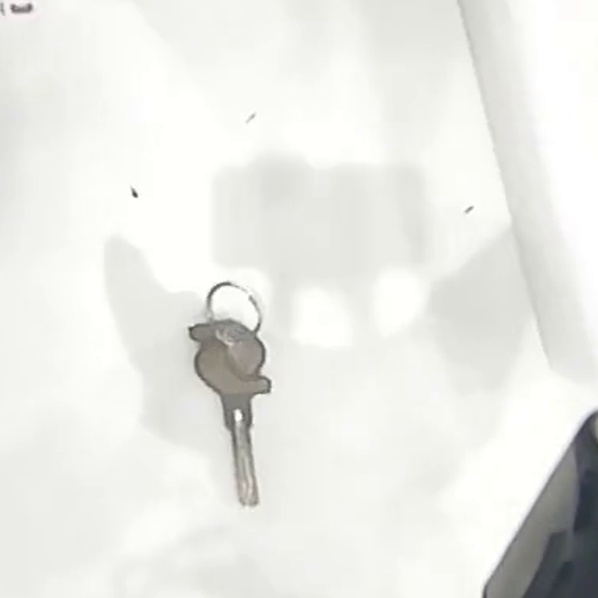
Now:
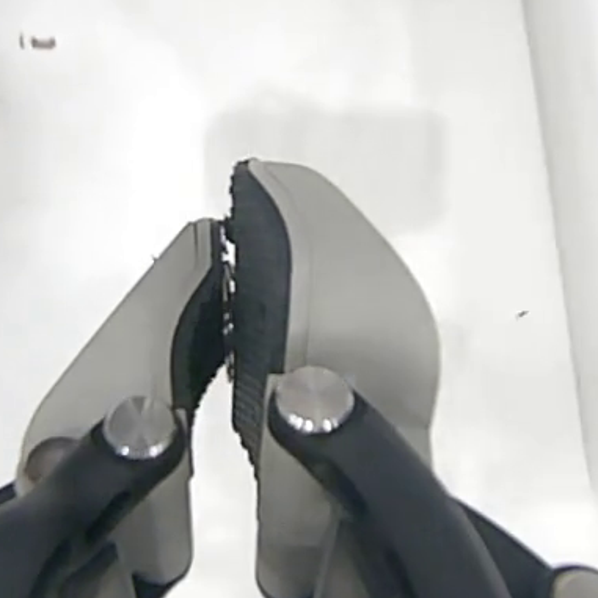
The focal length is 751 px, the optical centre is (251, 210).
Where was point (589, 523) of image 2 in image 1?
[552, 395]
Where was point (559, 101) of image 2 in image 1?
[480, 11]
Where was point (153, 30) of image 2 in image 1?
out of view
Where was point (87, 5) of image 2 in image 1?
out of view
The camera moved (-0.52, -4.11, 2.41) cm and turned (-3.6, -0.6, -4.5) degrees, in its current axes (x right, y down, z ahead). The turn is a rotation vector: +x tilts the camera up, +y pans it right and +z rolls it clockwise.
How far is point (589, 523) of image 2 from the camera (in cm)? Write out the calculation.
Same point in image 1: (552, 395)
Lens distortion: too large to triangulate
Depth ≈ 22.5 cm
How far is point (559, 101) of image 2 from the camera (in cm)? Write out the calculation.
Same point in image 1: (480, 11)
Lens distortion: too large to triangulate
Depth ≈ 20.4 cm
